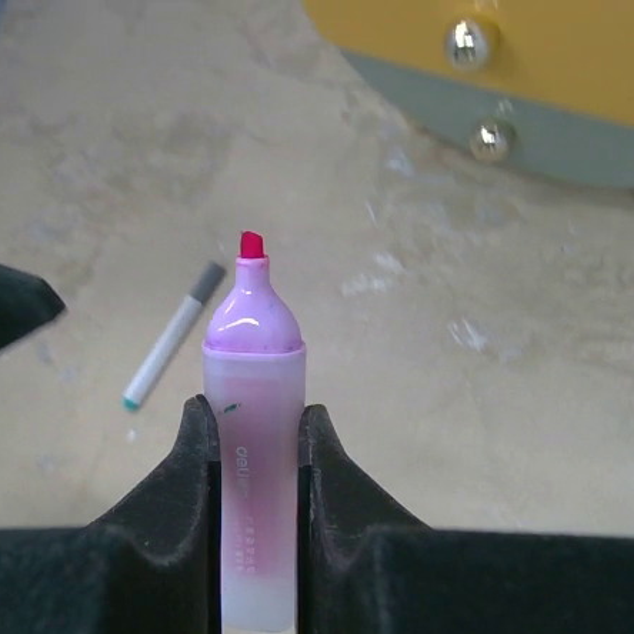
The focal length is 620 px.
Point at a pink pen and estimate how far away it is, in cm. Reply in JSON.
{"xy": [252, 343], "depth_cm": 13.2}
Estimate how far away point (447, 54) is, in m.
0.261
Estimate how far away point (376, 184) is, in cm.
41.7
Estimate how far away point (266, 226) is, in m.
0.446
